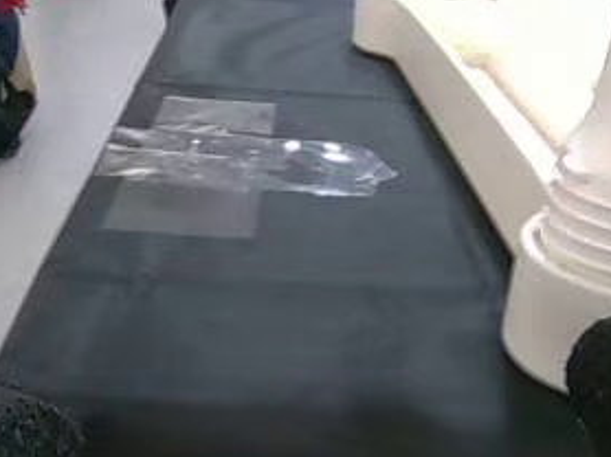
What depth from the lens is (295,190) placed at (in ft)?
1.38

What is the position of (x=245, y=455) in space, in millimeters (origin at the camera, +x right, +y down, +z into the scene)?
(-19, 69, 267)

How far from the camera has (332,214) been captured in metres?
0.40

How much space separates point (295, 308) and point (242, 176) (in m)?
0.12

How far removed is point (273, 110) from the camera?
51.1cm

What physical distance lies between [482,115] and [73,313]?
0.690 feet

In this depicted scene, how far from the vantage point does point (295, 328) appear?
0.32m

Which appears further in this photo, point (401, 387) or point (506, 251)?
point (506, 251)

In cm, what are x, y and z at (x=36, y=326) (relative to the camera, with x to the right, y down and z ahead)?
(-9.3, 3.4, 30.3)

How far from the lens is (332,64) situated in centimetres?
59.3

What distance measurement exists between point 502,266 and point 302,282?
83mm

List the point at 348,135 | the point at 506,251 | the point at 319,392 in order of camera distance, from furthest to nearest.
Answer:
the point at 348,135 > the point at 506,251 > the point at 319,392

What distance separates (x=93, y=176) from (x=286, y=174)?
3.58 inches

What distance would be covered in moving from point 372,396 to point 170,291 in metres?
0.09

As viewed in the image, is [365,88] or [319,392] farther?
[365,88]

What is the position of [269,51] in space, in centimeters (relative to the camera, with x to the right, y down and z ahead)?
(-2.6, -11.6, 61.1)

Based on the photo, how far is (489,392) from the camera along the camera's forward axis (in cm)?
29.1

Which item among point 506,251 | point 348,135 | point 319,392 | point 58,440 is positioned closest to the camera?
point 58,440

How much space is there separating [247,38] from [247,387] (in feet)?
1.29

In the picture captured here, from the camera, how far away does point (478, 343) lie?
0.32 meters

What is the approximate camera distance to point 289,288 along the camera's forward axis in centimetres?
34.1

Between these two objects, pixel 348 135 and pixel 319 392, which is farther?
pixel 348 135

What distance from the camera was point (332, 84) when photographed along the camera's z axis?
21.93 inches
